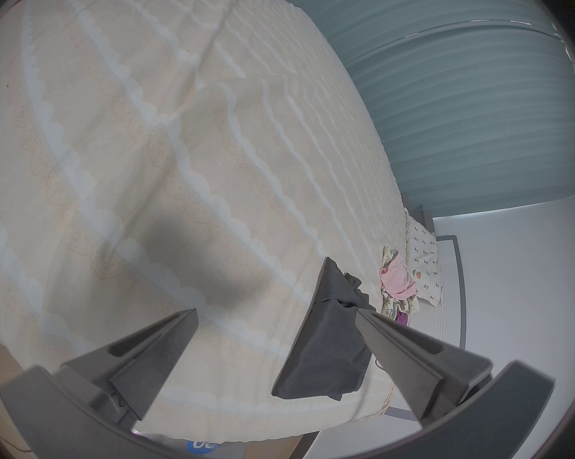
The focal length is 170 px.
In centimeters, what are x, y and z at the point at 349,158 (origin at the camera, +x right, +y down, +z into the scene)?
(16.3, -18.7, 42.5)

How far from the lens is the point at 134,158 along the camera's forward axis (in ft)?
0.294

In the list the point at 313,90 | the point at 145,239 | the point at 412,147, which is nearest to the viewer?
the point at 145,239

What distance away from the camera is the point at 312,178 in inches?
10.75

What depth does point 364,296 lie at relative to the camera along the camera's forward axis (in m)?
0.360

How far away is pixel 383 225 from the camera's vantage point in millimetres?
620

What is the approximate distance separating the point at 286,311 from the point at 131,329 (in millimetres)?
160

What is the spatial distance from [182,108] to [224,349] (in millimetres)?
221

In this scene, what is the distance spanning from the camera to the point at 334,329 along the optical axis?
0.753 feet

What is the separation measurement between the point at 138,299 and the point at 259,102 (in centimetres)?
25.6

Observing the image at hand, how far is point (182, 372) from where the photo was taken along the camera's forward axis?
0.322 feet

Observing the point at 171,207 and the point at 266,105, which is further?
the point at 266,105

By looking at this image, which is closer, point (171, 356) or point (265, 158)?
point (171, 356)

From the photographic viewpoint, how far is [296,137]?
0.844 ft

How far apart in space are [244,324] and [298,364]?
9.6 cm

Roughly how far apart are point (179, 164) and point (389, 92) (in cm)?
157.5

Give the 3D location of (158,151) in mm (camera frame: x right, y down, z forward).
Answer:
(-96, -60, 103)

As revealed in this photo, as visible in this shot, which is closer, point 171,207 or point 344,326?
point 171,207

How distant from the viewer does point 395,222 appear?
0.863 meters

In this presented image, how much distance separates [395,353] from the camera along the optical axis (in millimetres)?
55

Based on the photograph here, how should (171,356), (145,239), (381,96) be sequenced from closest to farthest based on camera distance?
1. (171,356)
2. (145,239)
3. (381,96)

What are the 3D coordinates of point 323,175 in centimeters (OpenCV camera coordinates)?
(6.6, -9.6, 30.4)

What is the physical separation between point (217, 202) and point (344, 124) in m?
0.480
